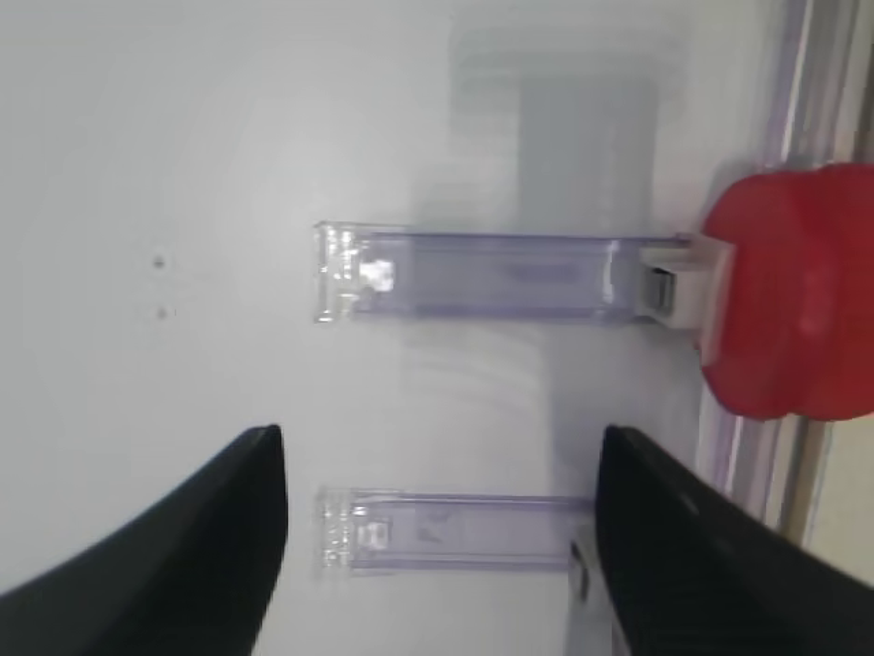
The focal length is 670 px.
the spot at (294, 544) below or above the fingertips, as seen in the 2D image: Below.
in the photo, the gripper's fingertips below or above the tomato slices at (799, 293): Below.
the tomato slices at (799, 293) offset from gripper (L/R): Right 10 cm.
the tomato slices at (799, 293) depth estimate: 19 cm.
